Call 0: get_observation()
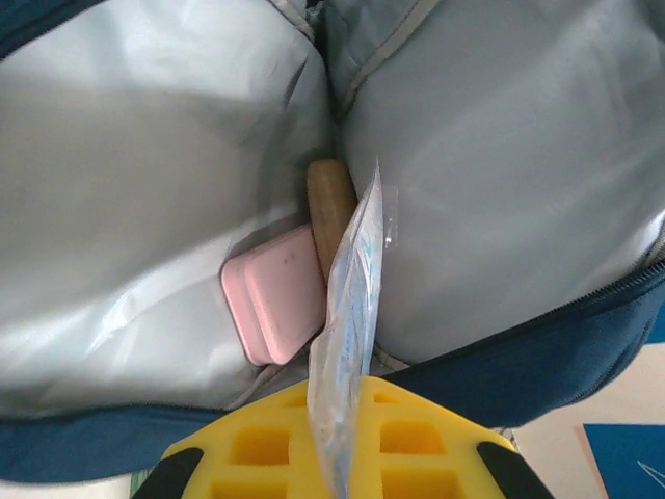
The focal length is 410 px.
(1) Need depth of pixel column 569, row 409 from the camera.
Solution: Maybe 68.6 cm.
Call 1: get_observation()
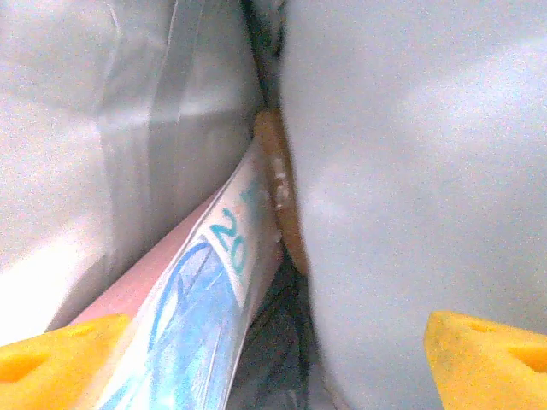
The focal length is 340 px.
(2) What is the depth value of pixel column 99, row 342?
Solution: Depth: 7.8 cm.
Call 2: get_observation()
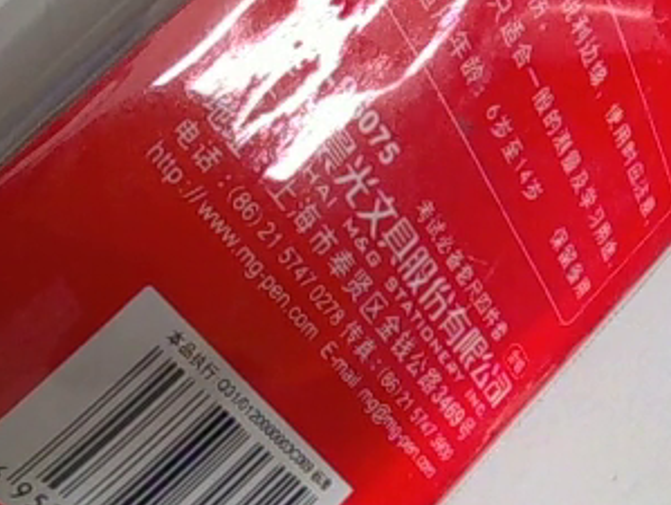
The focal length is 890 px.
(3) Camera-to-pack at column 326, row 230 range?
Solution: About 9.5 cm.
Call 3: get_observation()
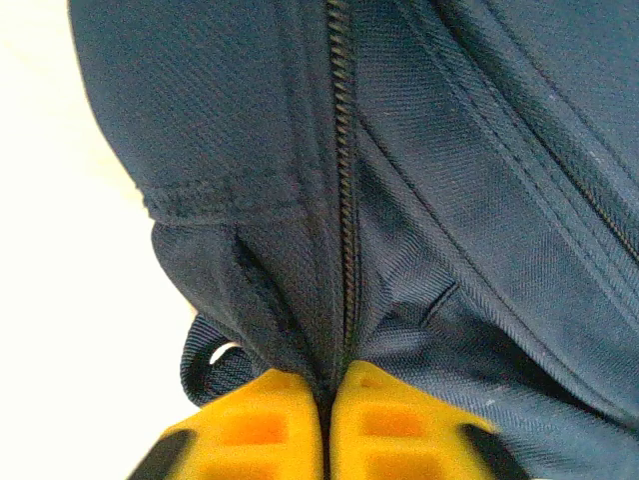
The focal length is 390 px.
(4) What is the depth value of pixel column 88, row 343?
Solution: Looks like 13.0 cm.
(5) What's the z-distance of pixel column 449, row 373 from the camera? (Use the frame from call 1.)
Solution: Pixel column 449, row 373 sits about 8.3 cm away.
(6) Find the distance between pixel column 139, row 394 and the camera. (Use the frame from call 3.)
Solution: Looks like 14.0 cm.
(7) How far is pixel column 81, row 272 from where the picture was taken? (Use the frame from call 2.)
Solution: It's 8.3 cm away.
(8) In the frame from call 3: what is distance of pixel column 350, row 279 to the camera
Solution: Around 8.2 cm.
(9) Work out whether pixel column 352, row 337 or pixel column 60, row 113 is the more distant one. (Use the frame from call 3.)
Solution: The farther one is pixel column 60, row 113.
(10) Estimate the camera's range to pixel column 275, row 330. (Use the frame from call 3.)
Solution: It's 7.9 cm away.
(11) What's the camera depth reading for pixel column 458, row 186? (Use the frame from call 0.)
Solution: Depth: 25.9 cm.
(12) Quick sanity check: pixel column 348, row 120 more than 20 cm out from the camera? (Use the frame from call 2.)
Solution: No
